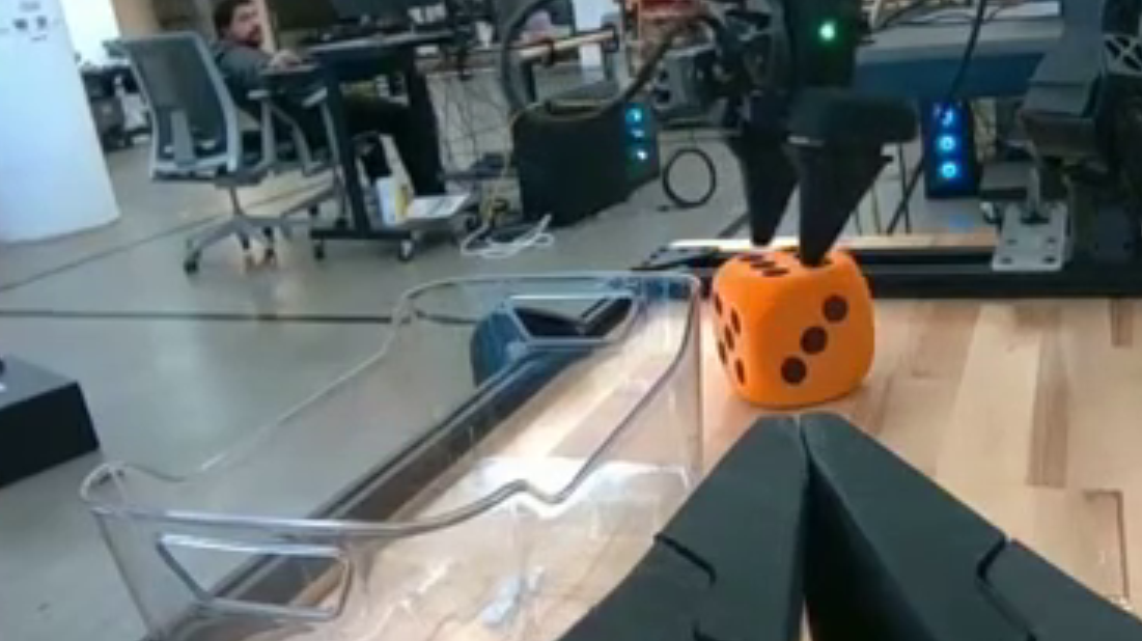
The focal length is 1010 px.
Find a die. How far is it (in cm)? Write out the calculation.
Position in the image: (795, 309)
Edge pixels: (717, 328), (872, 328)
Size in the image = 872 - 717 = 155 px
Actual size ≈ 9.4 cm
Distance = focal length * actual size / size in the image = 1010 * 9.4 / 155 = 61.3 cm
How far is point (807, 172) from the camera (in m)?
0.56
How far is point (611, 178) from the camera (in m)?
5.19
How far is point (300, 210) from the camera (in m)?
4.89
